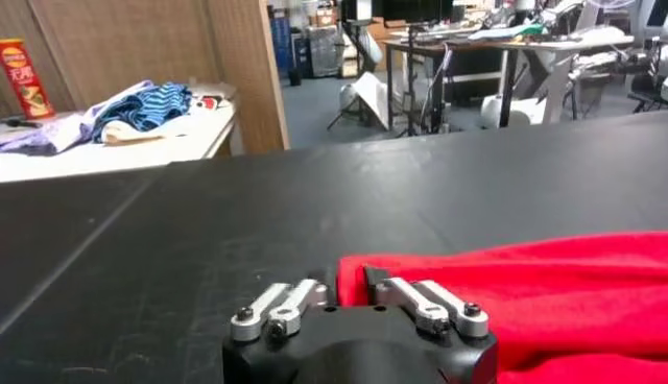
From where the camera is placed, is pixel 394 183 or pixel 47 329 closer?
pixel 47 329

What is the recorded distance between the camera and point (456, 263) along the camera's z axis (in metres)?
0.262

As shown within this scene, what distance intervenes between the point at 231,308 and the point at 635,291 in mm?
267

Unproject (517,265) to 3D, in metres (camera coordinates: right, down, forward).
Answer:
(0.126, 0.050, 0.235)

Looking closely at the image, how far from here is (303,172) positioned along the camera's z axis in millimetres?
460

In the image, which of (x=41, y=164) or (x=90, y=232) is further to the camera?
(x=41, y=164)

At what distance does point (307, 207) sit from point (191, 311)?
0.164m

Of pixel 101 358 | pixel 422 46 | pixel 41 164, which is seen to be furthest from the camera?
pixel 422 46

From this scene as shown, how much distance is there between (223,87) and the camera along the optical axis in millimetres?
1002

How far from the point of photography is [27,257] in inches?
13.15

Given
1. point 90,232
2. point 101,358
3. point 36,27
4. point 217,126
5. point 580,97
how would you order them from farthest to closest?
1. point 580,97
2. point 36,27
3. point 217,126
4. point 90,232
5. point 101,358

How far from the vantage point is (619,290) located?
0.702 ft

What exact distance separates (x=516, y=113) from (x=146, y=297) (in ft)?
9.314

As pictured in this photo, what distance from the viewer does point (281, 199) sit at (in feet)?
1.307

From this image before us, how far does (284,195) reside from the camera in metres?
0.406

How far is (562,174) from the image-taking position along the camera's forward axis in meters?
0.396

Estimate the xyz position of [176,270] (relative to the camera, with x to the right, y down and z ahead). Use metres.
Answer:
(-0.137, 0.067, 0.296)

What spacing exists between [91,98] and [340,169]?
1.108 m

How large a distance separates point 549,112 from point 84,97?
6.300 ft

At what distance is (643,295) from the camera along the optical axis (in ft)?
0.683

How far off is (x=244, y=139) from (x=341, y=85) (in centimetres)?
442.3

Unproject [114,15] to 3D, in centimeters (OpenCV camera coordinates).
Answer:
(-69.6, -56.2, 107.3)
